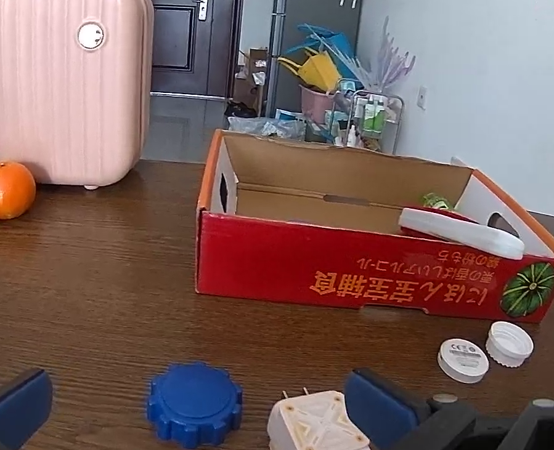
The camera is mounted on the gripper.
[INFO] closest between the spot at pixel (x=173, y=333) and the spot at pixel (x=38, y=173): The spot at pixel (x=173, y=333).
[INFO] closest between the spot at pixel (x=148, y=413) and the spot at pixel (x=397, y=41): The spot at pixel (x=148, y=413).
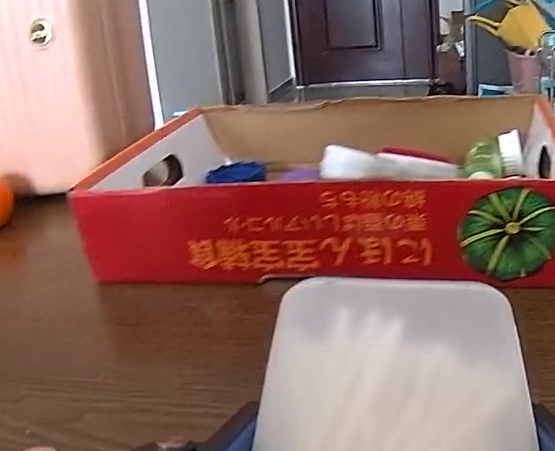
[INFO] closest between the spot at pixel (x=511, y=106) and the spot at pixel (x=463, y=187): The spot at pixel (x=463, y=187).
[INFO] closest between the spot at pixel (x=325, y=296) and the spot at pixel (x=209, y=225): The spot at pixel (x=325, y=296).
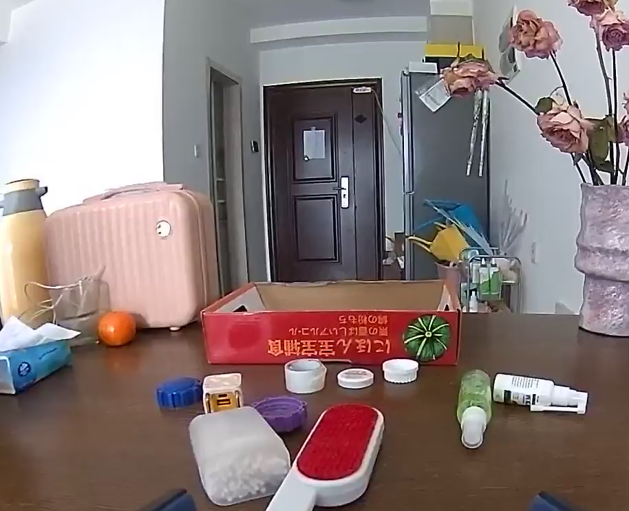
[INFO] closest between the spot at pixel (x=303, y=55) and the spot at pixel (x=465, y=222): The spot at pixel (x=465, y=222).
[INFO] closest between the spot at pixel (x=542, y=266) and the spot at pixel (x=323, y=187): The spot at pixel (x=542, y=266).
